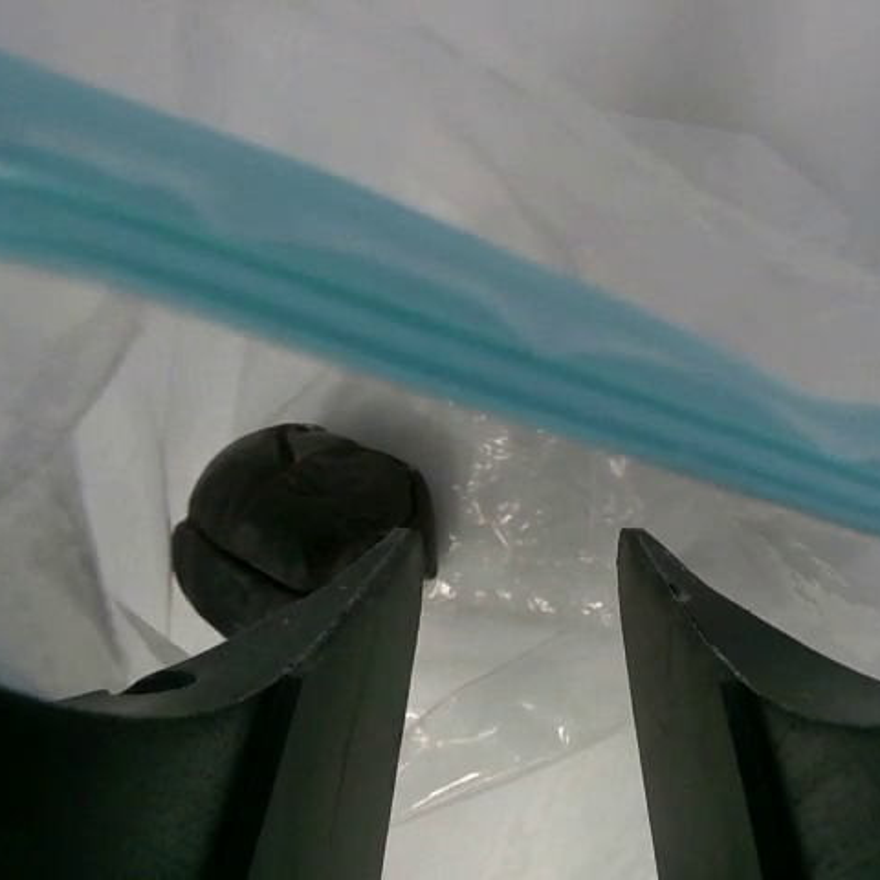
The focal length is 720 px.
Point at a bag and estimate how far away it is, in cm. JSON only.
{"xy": [433, 224], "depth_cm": 17.5}
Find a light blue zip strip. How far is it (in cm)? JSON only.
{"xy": [79, 182], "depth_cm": 20.6}
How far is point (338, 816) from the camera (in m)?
0.083
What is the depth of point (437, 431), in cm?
18.9
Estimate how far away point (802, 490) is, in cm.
15.5
